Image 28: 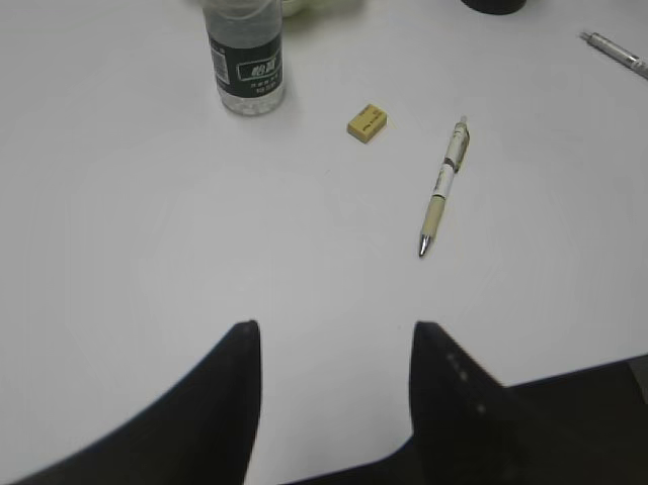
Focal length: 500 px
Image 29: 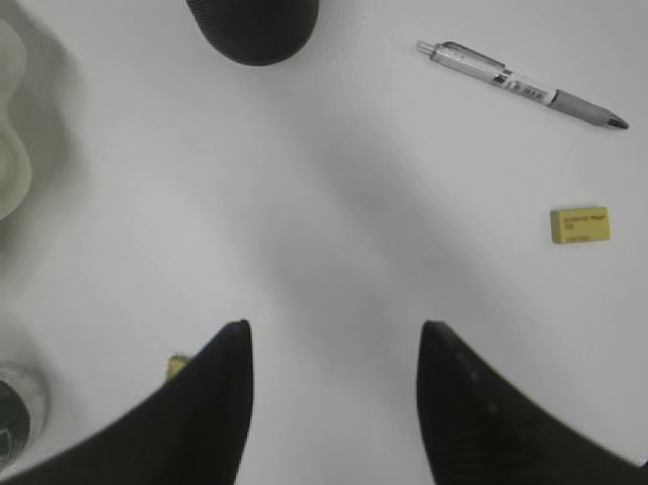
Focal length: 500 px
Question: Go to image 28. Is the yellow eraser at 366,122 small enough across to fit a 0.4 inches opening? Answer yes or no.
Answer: no

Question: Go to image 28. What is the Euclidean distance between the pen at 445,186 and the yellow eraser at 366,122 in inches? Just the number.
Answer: 3.5

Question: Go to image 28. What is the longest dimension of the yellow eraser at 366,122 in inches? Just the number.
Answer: 1.4

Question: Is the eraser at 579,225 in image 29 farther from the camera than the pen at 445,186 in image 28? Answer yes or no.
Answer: no

